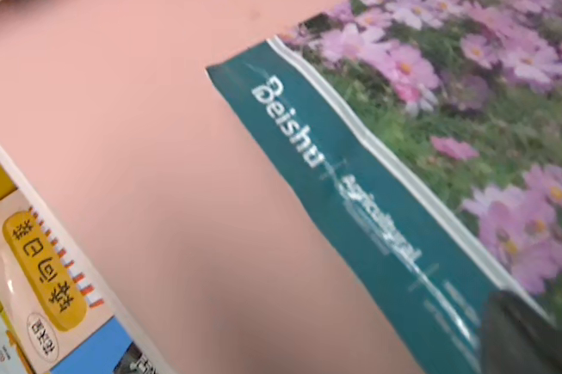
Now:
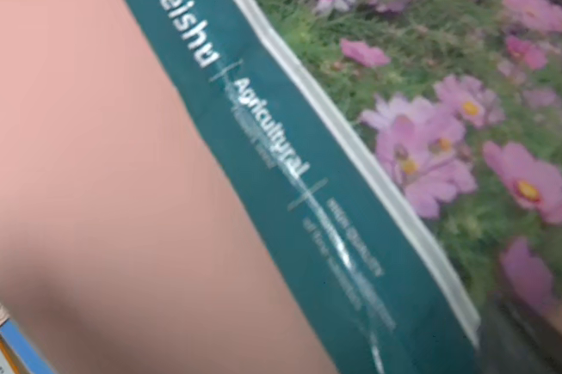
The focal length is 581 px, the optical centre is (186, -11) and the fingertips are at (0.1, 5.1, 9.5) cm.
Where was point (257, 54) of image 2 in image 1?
[359, 154]
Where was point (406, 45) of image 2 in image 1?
[490, 139]
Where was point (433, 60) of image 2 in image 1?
[517, 151]
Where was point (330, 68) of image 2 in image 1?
[425, 163]
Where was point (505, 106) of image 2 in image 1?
out of view
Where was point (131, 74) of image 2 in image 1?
[246, 164]
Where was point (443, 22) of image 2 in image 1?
[520, 117]
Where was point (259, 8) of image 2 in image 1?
[354, 113]
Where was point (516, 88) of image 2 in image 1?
out of view
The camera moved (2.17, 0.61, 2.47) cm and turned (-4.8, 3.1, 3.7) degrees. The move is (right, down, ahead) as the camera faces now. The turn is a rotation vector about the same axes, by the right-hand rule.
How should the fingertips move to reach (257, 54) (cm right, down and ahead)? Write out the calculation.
Match in image 1: (359, 154)
Lens distortion: small
Without the rotation = (359, 154) rotated by (4.8, -3.1, -3.7) degrees = (331, 90)
Shift in x = 331 - 257 = 74 px
Pixels from centre = 331 - 186 = 145 px
Depth = (focal length * move right - pixels from centre * move ahead) / shift = (581 * 2.17 - 145 * 2.47) / 74 = (1260.77 - 358.15) / 74 = 902.62 / 74 = 12.2 cm
Right of the camera = (x - centre x) * depth / focal length = (257 - 186) * 12.2 / 581 = 1.5 cm
Down from the camera = (y - centre y) * depth / focal length = (54 - (-11)) * 12.2 / 581 = 1.4 cm
Offset = (right, down, depth) - fingertips = (1.5, 1.4, 12.2) - (0.1, 5.1, 9.5) = (1.4, -3.7, 2.7) cm
Between the fingers? no
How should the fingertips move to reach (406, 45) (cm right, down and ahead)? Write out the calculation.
Match in image 1: (490, 139)
Lens distortion: small
Without the rotation = (490, 139) rotated by (4.8, -3.1, -3.7) degrees = (454, 67)
Shift in x = 454 - 406 = 48 px
Pixels from centre = 454 - 186 = 268 px
Depth = (focal length * move right - pixels from centre * move ahead) / shift = (581 * 2.17 - 268 * 2.47) / 48 = (1260.77 - 661.96) / 48 = 598.81 / 48 = 12.5 cm
Right of the camera = (x - centre x) * depth / focal length = (406 - 186) * 12.5 / 581 = 4.7 cm
Down from the camera = (y - centre y) * depth / focal length = (45 - (-11)) * 12.5 / 581 = 1.2 cm
Offset = (right, down, depth) - fingertips = (4.7, 1.2, 12.5) - (0.1, 5.1, 9.5) = (4.6, -3.9, 3.0) cm
Between the fingers? no
